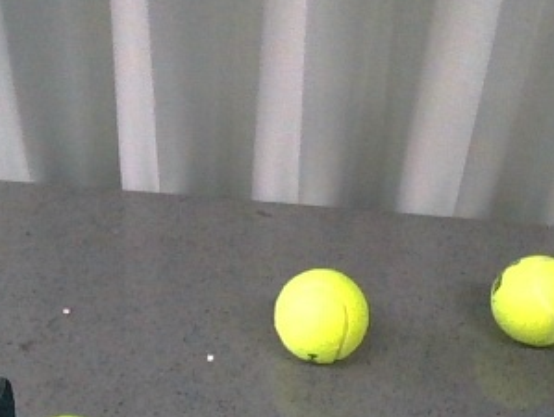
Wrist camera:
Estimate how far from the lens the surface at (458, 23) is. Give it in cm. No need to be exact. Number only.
66

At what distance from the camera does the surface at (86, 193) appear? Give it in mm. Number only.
729

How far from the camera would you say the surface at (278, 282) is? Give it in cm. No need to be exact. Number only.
62

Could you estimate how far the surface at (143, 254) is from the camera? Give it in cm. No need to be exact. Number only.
64

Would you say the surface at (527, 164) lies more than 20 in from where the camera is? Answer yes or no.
yes

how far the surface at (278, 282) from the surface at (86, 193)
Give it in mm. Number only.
233

